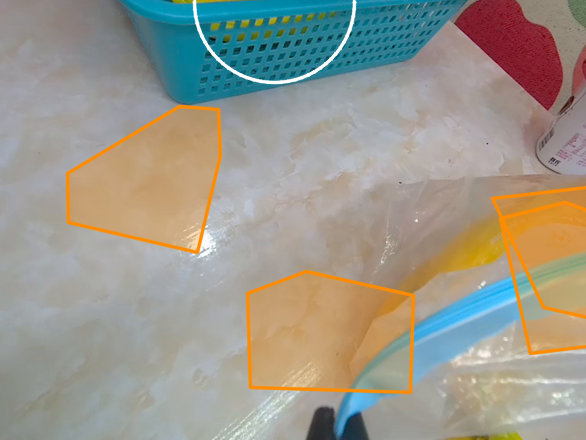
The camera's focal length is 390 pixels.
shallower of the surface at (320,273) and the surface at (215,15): The surface at (215,15)
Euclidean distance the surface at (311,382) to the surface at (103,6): 13.8 inches
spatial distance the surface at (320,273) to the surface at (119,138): 6.8 inches
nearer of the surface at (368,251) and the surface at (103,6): The surface at (368,251)
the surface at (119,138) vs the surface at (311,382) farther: The surface at (119,138)
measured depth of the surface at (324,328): 10.4 inches
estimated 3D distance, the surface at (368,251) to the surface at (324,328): 2.7 inches
